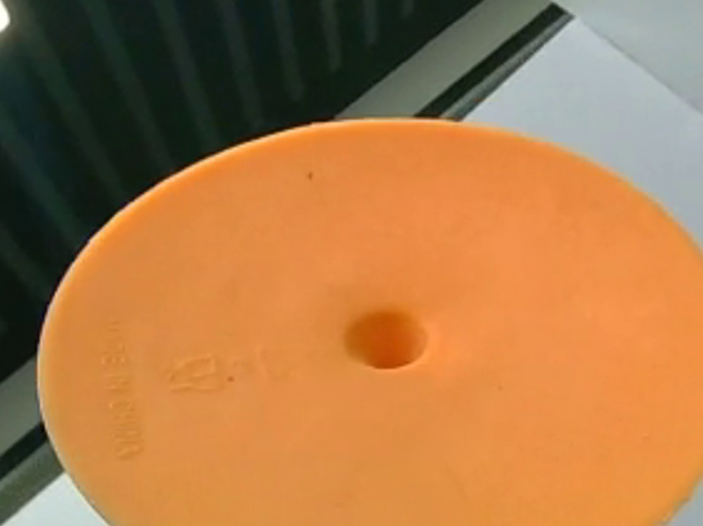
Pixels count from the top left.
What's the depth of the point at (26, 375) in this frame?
~2.872 m

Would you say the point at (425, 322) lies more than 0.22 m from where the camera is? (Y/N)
N

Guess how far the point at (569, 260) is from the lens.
~0.110 m

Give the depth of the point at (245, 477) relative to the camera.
~0.090 m

